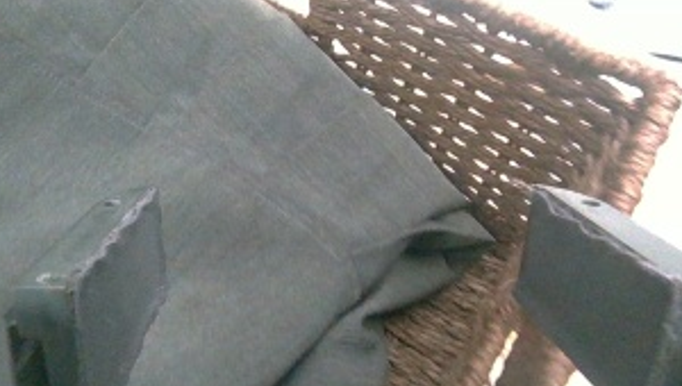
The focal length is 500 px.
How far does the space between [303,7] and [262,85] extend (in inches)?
2.11

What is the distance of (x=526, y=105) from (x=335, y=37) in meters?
0.094

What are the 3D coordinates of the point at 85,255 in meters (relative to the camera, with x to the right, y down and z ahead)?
(-0.037, 0.009, 0.069)

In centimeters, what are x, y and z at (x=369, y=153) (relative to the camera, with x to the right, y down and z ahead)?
(1.2, -1.7, 21.6)

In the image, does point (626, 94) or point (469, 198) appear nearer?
point (626, 94)

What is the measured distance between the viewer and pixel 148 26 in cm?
21.7

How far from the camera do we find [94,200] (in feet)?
0.631

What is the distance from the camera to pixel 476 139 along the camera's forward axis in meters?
0.233

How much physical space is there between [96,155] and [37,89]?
40mm

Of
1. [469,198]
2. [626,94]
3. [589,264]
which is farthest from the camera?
[469,198]

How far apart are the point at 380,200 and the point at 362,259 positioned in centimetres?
2.8

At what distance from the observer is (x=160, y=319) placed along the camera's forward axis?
6.71 inches

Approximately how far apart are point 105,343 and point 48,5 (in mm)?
190

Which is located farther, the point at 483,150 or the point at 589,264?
the point at 483,150

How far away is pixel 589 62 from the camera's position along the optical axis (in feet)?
0.604

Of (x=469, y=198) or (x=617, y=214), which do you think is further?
(x=469, y=198)

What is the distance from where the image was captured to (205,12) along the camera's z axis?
0.738 feet

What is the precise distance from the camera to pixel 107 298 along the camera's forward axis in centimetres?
7.2

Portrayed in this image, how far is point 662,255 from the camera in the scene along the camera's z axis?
75mm

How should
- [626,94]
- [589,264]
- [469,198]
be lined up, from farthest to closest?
[469,198] > [626,94] > [589,264]

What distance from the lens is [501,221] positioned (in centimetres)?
24.9

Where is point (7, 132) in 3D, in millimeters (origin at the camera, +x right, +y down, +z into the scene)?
(-142, -26, 198)

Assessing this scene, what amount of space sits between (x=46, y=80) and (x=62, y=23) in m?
0.026
